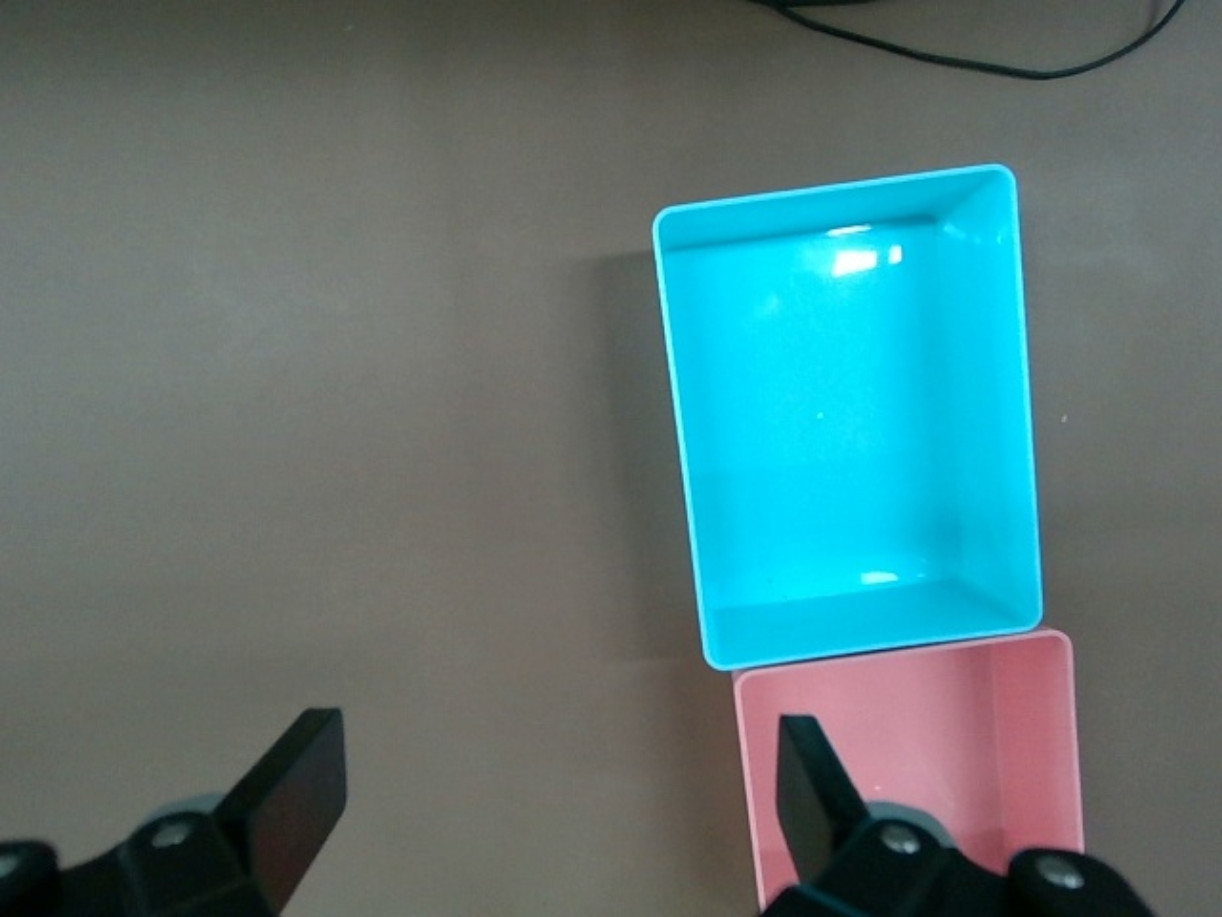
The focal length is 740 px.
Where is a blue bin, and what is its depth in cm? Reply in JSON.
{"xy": [846, 333], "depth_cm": 58.3}
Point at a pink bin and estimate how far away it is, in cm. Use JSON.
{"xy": [957, 730], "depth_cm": 61.8}
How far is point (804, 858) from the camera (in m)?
0.126
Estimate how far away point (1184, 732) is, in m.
0.622
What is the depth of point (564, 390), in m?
0.591
